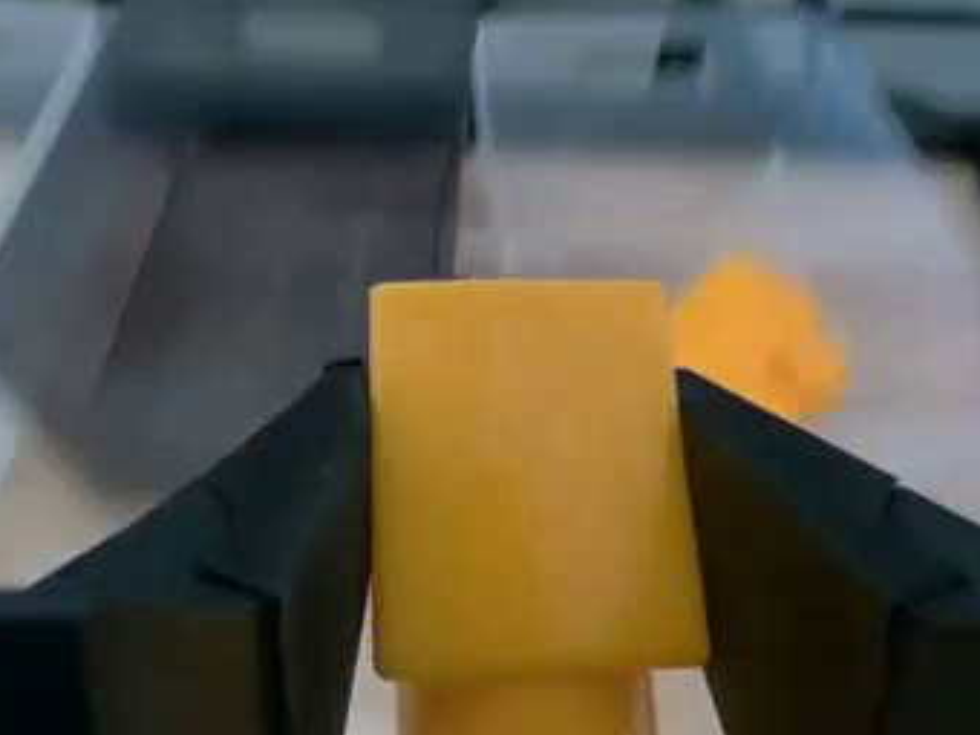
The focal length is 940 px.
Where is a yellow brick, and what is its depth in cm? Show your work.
Pixel: (534, 462)
Edges: (372, 521), (689, 517)
Span in the image = √((689 − 372)² + (521 − 517)²) = 317 px
True span ≈ 3.0 cm
Depth = focal length × true span ÷ span in the image = 940 × 3.0 ÷ 317 = 8.9 cm
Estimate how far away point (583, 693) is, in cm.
8.4
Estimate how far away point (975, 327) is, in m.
0.366
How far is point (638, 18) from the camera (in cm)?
38.6
